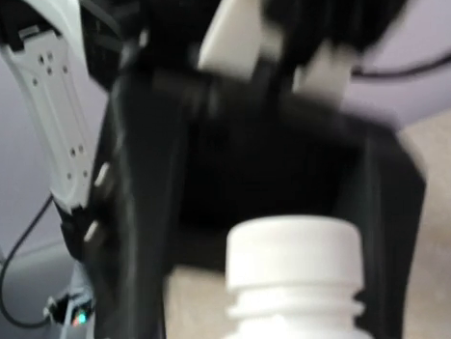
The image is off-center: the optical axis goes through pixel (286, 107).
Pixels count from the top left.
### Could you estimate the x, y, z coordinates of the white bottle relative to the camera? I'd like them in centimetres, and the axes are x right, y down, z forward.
(0.1, 2.6, 7.8)

